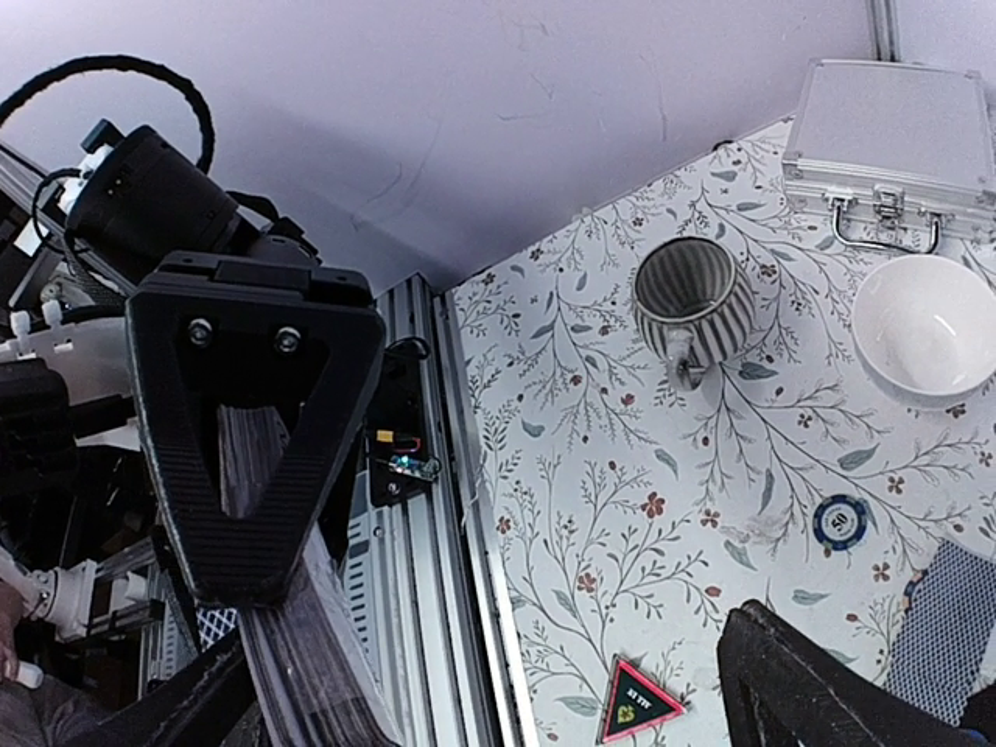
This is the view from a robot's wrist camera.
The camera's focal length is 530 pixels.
Q: Which side should I shove the striped mug from, left or right, so it slides out of the frame across the closer side edge?
A: left
Q: As seen from the camera, a string stretched from the striped mug to the gripper would run in which direction, left or right?
A: left
